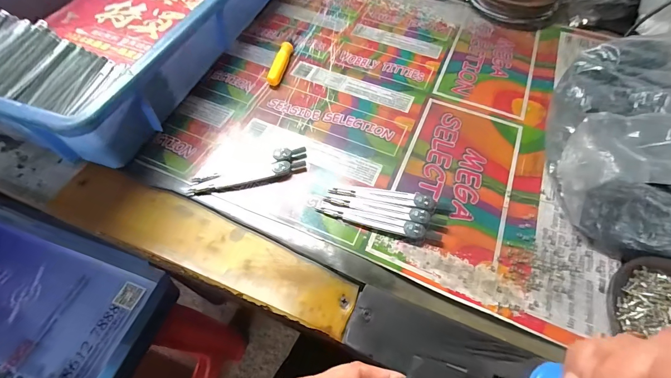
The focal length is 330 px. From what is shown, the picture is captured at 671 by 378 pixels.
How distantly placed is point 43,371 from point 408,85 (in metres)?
0.536

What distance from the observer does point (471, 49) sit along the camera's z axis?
0.453m

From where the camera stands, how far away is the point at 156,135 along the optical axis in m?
0.341

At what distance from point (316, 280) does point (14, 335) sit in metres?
0.394

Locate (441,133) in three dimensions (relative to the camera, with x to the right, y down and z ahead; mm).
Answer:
(117, -61, 368)

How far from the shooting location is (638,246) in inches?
10.92

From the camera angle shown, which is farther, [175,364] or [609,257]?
[175,364]

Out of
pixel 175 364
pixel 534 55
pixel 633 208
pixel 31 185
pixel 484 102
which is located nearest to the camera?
pixel 633 208

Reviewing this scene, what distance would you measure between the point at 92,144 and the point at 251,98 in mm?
169

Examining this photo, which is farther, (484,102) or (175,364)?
(175,364)

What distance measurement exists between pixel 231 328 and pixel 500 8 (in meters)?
0.858

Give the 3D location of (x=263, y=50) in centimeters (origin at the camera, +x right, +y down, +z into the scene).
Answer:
(-9.5, -18.2, 43.6)

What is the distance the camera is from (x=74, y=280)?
16.98 inches

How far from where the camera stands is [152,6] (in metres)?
0.473

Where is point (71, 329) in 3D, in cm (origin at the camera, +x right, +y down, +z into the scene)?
(-31.9, 16.9, 40.0)

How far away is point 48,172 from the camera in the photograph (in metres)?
0.328

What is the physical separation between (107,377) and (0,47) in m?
0.327

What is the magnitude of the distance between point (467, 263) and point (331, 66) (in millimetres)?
289

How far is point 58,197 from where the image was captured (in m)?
0.308

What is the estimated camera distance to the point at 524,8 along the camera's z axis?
1.624 ft

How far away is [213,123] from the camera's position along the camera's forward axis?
364 millimetres

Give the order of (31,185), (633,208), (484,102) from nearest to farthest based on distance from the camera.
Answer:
(633,208) → (31,185) → (484,102)

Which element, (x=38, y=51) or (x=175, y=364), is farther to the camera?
(x=175, y=364)
